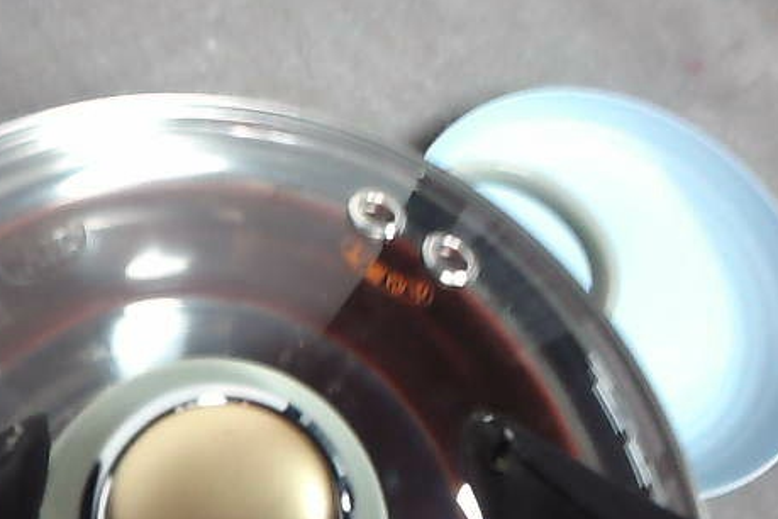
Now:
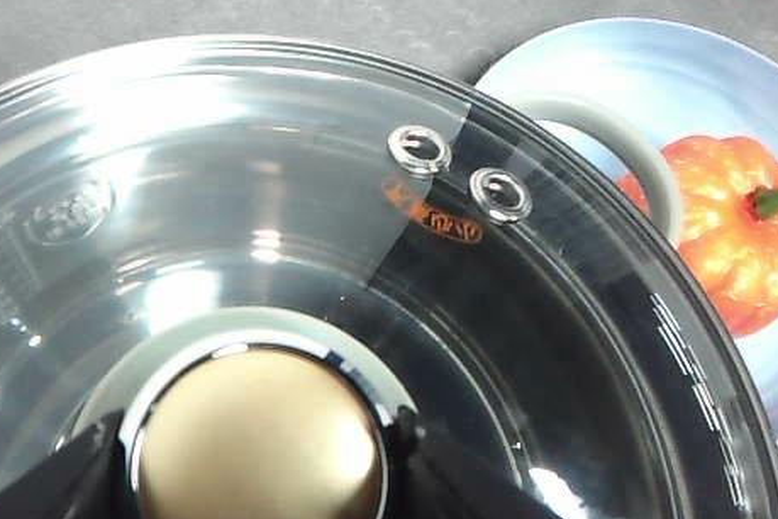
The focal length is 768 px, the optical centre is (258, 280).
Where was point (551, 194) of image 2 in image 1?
[494, 257]
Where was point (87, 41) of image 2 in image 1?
[59, 84]
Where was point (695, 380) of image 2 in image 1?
[626, 438]
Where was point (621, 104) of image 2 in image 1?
[564, 169]
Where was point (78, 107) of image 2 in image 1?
[57, 151]
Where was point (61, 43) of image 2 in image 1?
[34, 84]
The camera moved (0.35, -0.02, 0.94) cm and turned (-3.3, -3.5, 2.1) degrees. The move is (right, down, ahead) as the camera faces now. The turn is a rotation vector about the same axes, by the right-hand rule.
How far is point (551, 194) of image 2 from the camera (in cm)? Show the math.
Match in image 1: (494, 257)
Lens distortion: small
With the camera's turn undone = (494, 257) rotated by (3.3, 3.5, -2.1) degrees = (546, 202)
Shift in y = 202 - 194 = 8 px, too small to triangulate
Estimated depth ~ 20.3 cm
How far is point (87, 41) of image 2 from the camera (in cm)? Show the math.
Match in image 1: (59, 84)
Lens distortion: small
With the camera's turn undone = (59, 84) rotated by (3.3, 3.5, -2.1) degrees = (98, 46)
Shift in x = 98 - 87 = 11 px
Pixels from centre = 98 - 258 = -160 px
Depth = (focal length * move right - pixels from centre * move ahead) / shift = (768 * 0.35 - (-160) * 0.94) / 11 = (268.8 - (-150.4)) / 11 = 419.2 / 11 = 38.1 cm
